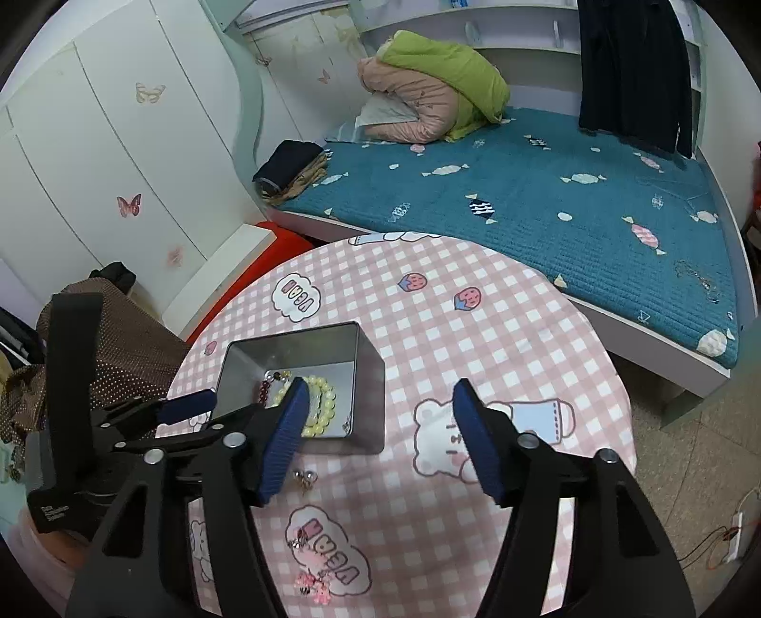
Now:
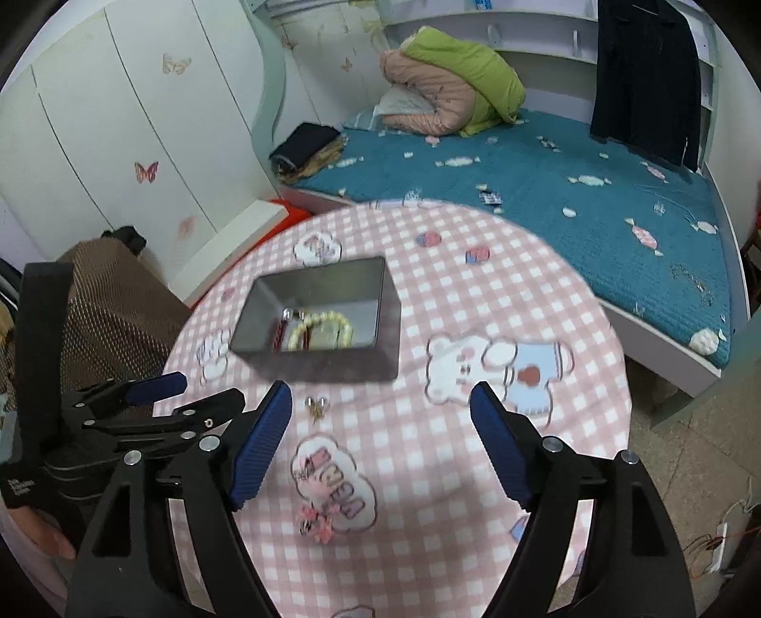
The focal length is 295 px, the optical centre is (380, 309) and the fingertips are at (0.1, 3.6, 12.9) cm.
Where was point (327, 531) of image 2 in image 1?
[325, 595]
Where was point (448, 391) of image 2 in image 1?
[438, 463]
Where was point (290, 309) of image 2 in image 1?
[271, 371]
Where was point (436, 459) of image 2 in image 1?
[427, 531]
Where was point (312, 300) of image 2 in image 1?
[292, 359]
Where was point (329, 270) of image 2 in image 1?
[304, 334]
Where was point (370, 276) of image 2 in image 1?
[346, 340]
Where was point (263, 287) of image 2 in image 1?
[238, 353]
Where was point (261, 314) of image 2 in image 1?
[242, 377]
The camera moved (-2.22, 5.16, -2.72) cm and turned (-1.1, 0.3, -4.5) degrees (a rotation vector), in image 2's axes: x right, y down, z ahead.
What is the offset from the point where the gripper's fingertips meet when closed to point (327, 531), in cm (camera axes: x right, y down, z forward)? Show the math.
Same point in image 1: (325, 595)
Lens distortion: too large to triangulate
Estimated depth ≈ 18.5 cm
Right of the camera ≈ -4.2 cm
Down from the camera ≈ 17.9 cm
Offset = (right, down, depth) − fingertips = (-4.2, 17.9, 18.5) − (0.1, 3.6, 12.9) = (-4.3, 14.3, 5.6) cm
Between the fingers? no
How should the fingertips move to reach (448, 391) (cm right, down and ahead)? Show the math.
Same point in image 1: (438, 463)
Lens distortion: too large to triangulate
Estimated depth ≈ 23.6 cm
Right of the camera ≈ 5.8 cm
Down from the camera ≈ 6.9 cm
Offset = (right, down, depth) − fingertips = (5.8, 6.9, 23.6) − (0.1, 3.6, 12.9) = (5.7, 3.3, 10.7) cm
Between the fingers? no
